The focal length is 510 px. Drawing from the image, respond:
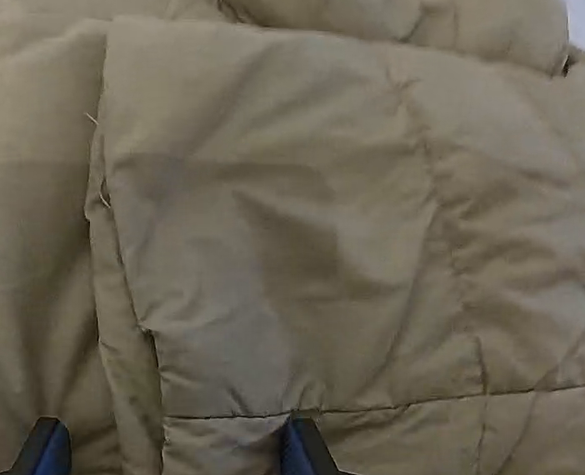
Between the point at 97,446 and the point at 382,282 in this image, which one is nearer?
the point at 97,446

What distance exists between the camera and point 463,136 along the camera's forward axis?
6.35 inches

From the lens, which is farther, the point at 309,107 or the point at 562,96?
the point at 562,96

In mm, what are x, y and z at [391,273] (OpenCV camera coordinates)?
(25, 9, 130)

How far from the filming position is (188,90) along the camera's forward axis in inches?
5.09

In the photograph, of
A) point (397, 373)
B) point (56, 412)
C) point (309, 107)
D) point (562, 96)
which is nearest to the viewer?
point (56, 412)

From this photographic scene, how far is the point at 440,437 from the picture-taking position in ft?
0.383

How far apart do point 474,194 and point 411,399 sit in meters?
0.067

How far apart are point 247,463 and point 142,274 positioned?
47 millimetres

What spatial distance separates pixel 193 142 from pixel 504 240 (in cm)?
9.4

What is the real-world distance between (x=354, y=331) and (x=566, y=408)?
2.88 inches

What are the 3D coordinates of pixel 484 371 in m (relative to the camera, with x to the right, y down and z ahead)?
(0.052, 0.033, 0.127)

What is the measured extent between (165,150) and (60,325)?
0.048 metres

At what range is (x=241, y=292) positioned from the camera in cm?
11.6

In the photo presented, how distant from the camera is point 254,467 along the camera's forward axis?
101 mm

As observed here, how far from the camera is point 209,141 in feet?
0.415

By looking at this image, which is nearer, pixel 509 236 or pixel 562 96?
pixel 509 236

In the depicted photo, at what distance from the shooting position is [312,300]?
4.75 inches

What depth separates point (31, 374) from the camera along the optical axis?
9.7 centimetres

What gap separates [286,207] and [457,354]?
0.058m

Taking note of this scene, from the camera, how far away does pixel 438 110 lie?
16.4 cm

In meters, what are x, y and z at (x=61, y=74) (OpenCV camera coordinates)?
(-0.063, -0.048, 0.131)

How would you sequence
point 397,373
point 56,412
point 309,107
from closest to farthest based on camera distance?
point 56,412 < point 397,373 < point 309,107
